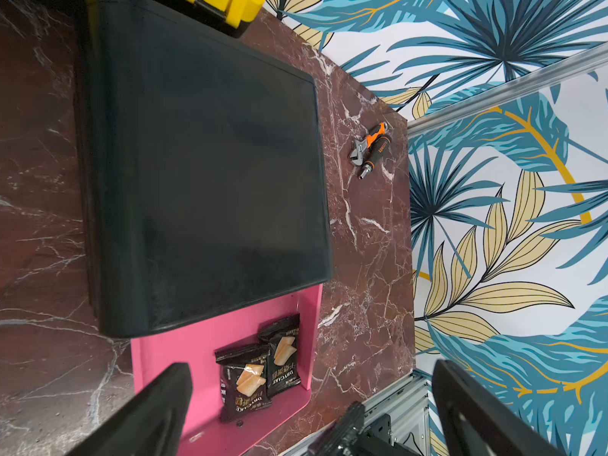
> So which is further, pixel (457,380) or pixel (143,238)?
A) pixel (143,238) B) pixel (457,380)
A)
> Is pixel (362,260) or is pixel (71,162) the farther one from the camera?
A) pixel (71,162) B) pixel (362,260)
B)
> Pixel (231,255) closer than 80 millimeters to the lens?
A) No B) Yes
A)
> How far would I have to move to get from pixel (143,238) to pixel (362,260) in a straight line?
A) 955 millimeters B) 505 millimeters
B)
> I need to know: is pixel (45,225) over 500 millimeters from the camera?
A) Yes B) No
B)
> How far does pixel (511,359) lie from the point of view of this shot?
A) 215 millimeters B) 430 millimeters C) 304 millimeters D) 608 millimeters
D)
> How far are pixel (457,380) and pixel (71,162) from each other?
A) 365 millimeters B) 84 millimeters C) 175 millimeters
A)
> Straight-line distance, pixel (511,359) to pixel (45,225)?
A) 892 millimeters B) 1913 millimeters C) 416 millimeters D) 4103 millimeters
A)
